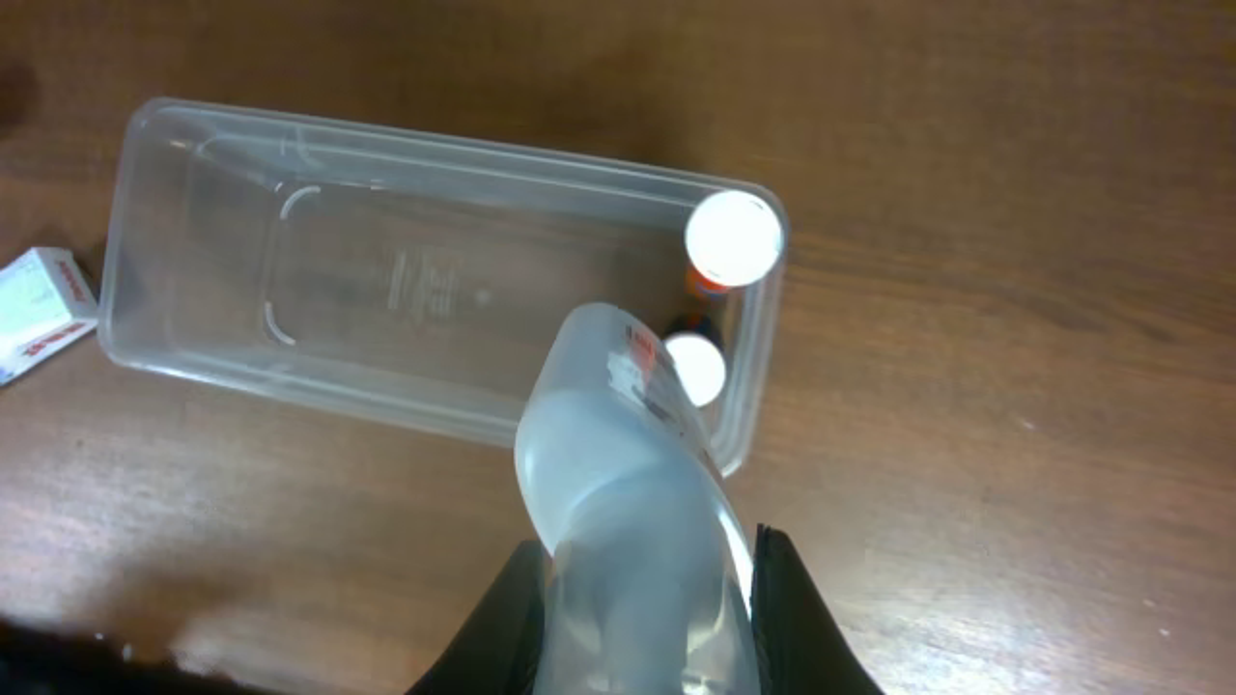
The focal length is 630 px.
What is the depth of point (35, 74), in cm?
42.2
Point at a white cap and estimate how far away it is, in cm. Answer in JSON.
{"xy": [736, 238], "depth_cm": 23.2}
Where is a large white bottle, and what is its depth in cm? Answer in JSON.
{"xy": [620, 483], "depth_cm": 9.7}
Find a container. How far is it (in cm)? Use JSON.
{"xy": [354, 267], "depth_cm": 39.6}
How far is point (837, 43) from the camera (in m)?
0.37
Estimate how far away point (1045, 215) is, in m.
0.35
